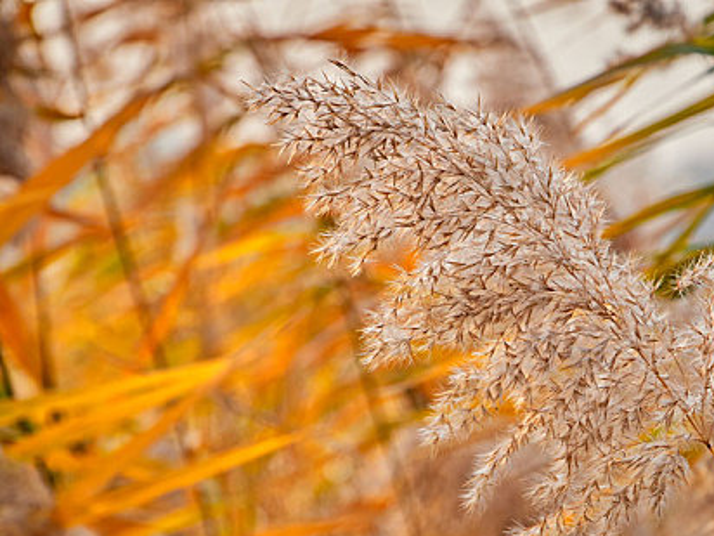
### If you measured from the camera, would the yellow reed leaf at (181, 477) or the feathery reed tassel at (519, 302) be closer?
the feathery reed tassel

### Teleop here, how wide is the feathery reed tassel at (519, 302) so I can set the jaws?
12.8 cm

